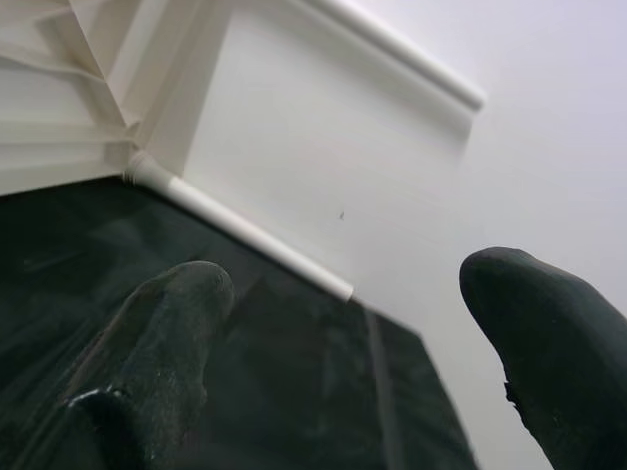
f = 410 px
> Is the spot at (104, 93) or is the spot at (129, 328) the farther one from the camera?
the spot at (104, 93)
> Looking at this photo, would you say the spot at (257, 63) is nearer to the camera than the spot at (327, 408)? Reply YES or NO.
NO
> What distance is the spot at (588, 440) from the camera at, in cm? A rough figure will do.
approx. 6 centimetres
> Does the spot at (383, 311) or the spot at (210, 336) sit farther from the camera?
the spot at (383, 311)
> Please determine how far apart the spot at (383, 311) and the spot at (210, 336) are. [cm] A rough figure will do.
approx. 56 centimetres
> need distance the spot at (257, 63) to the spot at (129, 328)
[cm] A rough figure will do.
approx. 57 centimetres
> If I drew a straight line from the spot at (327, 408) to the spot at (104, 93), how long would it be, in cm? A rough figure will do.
approx. 37 centimetres
